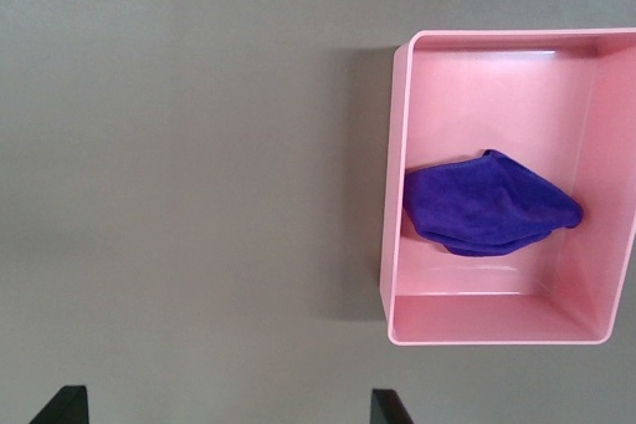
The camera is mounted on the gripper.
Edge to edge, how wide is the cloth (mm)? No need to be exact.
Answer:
120
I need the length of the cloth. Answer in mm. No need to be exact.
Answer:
171
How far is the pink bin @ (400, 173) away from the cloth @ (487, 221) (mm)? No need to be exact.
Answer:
143
